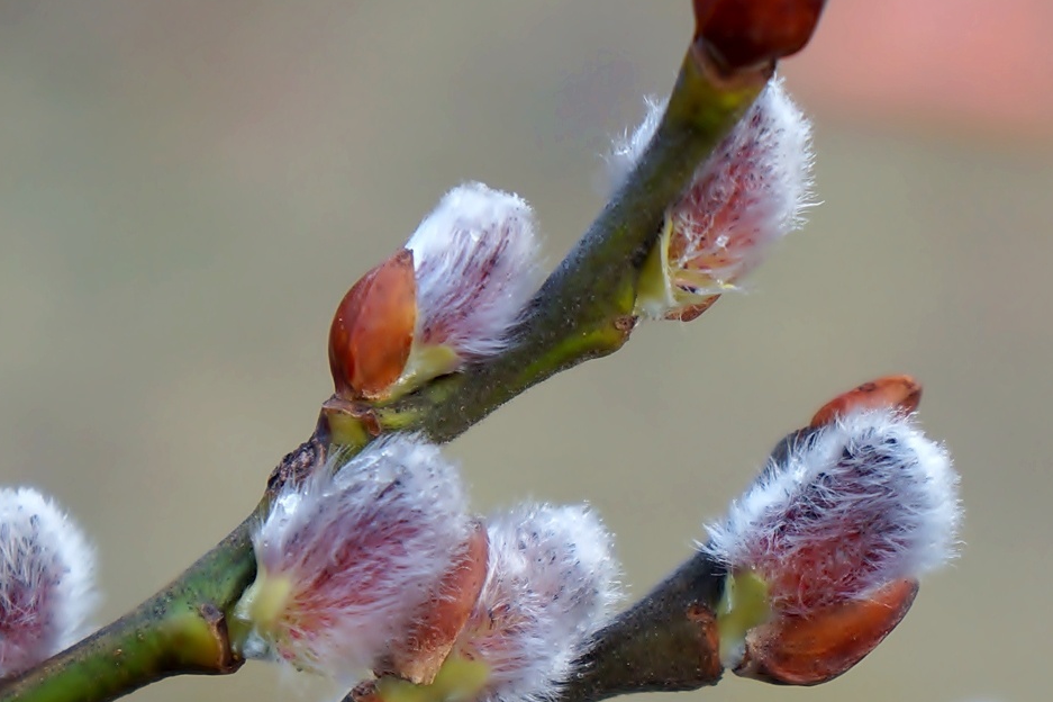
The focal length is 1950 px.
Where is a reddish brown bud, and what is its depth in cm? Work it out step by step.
Pixel: (824, 638)
Edges: (736, 671), (919, 591)
Span in pixels = sqrt((919 - 736)**2 + (671 - 591)**2) = 200 px
True span ~ 1.1 cm
Distance from the camera = focal length * true span / span in pixels = 1950 * 1.1 / 200 = 10.7 cm
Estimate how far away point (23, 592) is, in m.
0.118
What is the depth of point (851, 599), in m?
0.107
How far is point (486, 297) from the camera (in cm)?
11.0
